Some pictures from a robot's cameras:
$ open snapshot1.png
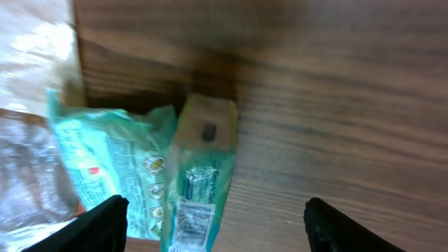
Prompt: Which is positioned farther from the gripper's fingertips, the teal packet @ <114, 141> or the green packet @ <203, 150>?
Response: the teal packet

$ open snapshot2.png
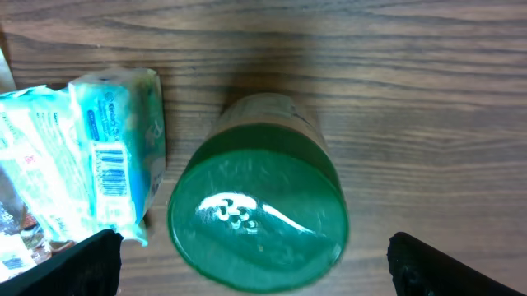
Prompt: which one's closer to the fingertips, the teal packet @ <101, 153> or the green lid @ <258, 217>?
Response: the green lid

